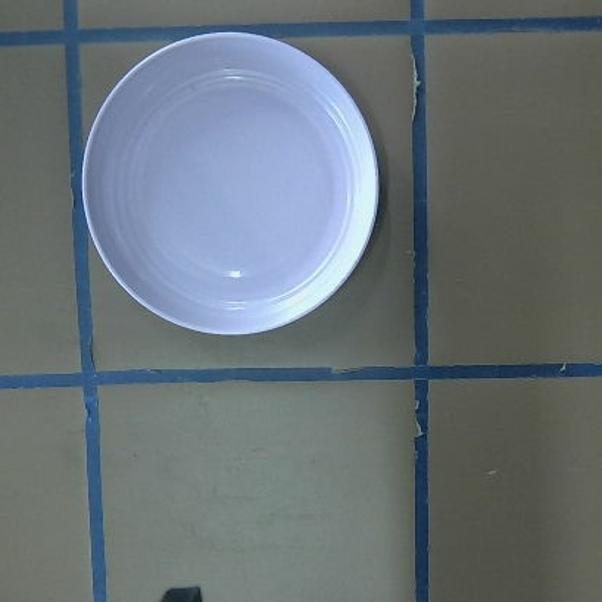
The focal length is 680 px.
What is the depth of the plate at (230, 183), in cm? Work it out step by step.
True size ≈ 20.1 cm
Edges: (230, 33), (230, 333)
Size in the image = 333 − 33 = 300 px
Depth = focal length × true size / size in the image = 680 × 20.1 / 300 = 45.6 cm
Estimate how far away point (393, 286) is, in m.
0.491
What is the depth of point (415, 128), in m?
0.481
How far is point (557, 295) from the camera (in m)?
0.489
